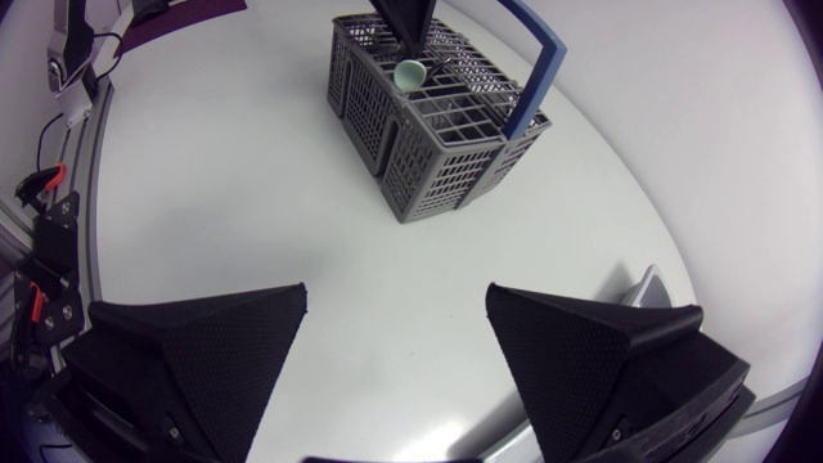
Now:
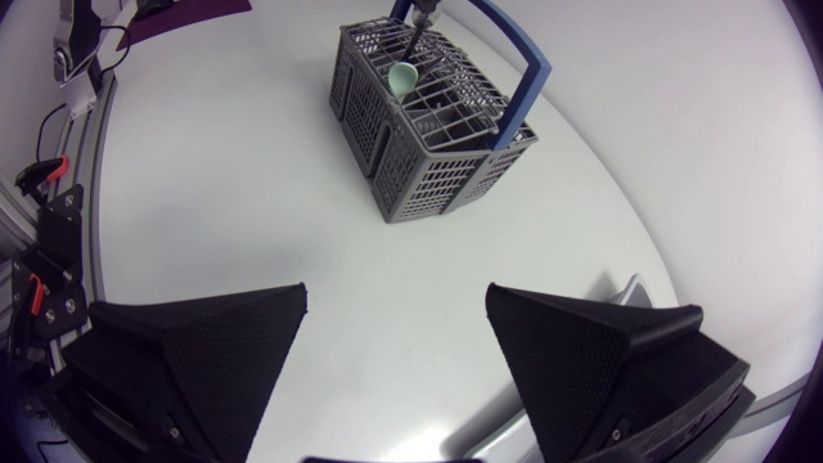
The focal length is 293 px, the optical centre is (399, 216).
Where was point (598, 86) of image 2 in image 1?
[607, 71]
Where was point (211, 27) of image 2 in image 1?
[209, 30]
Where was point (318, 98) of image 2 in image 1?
[316, 96]
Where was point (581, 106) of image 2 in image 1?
[591, 91]
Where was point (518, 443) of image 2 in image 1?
[531, 446]
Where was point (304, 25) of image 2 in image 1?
[303, 22]
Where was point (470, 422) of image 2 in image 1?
[480, 424]
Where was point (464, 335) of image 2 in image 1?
[474, 334]
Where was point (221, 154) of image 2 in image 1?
[222, 158]
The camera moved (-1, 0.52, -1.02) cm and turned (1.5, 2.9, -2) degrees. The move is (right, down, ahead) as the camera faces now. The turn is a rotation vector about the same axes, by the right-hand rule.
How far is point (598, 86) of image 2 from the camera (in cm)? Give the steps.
Match in image 1: (607, 71)
Lens distortion: too large to triangulate
Depth ≈ 50.9 cm
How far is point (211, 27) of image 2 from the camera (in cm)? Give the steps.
Match in image 1: (209, 30)
Lens distortion: too large to triangulate
Depth ≈ 42.3 cm
